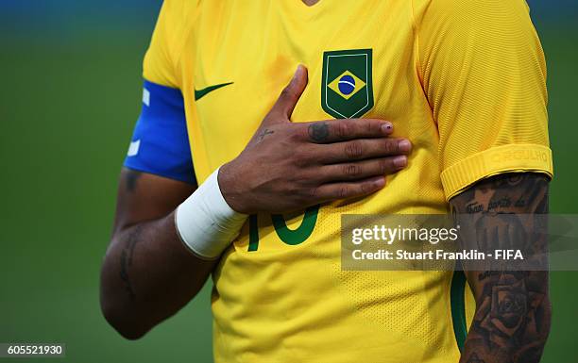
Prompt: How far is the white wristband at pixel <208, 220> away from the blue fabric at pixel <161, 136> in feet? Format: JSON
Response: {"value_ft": 0.6}

